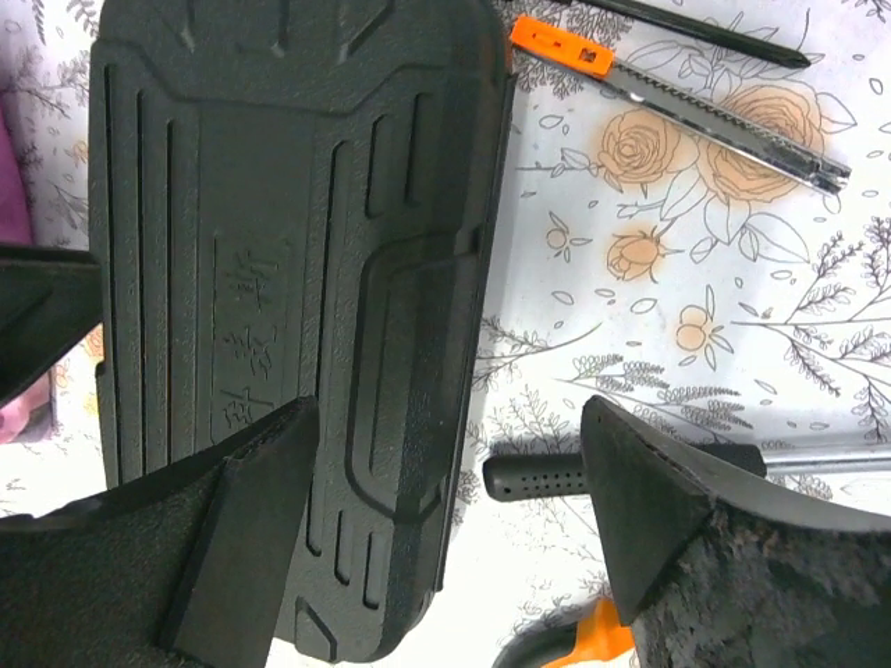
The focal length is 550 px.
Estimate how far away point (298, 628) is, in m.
0.205
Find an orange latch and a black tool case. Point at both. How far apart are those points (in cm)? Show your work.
Orange latch: at (549, 42), depth ~ 19.3 cm
Black tool case: at (295, 153), depth ~ 16.5 cm
Offset across the image ~ 9.6 cm
Depth offset = 19.3 - 16.5 = 2.8 cm
Straight-line distance = sqrt(offset across the image**2 + depth offset**2) = sqrt(9.6**2 + 2.8**2) = 10.0 cm
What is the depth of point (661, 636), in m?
0.090
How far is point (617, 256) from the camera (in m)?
0.210
